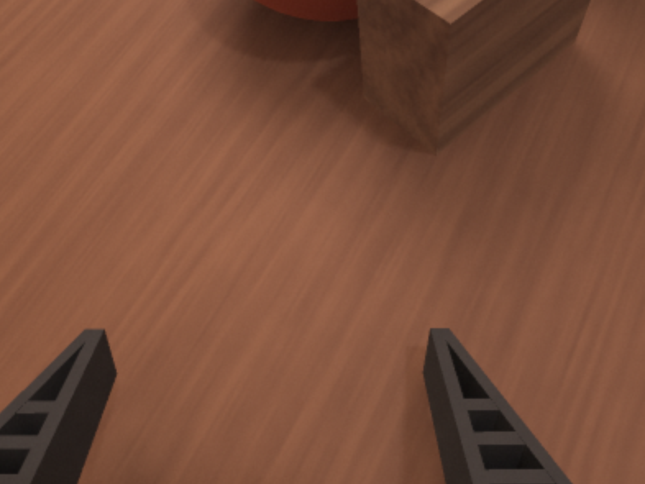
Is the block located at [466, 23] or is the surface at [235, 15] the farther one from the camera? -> The surface at [235, 15].
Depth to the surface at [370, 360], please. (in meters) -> Around 0.146 meters.
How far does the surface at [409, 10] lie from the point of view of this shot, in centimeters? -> Around 13.7 centimeters.
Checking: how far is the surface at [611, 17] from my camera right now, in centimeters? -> Around 19.0 centimeters.
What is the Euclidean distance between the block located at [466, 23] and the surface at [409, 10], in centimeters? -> Around 1.4 centimeters.
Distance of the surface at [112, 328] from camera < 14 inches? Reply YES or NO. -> YES.
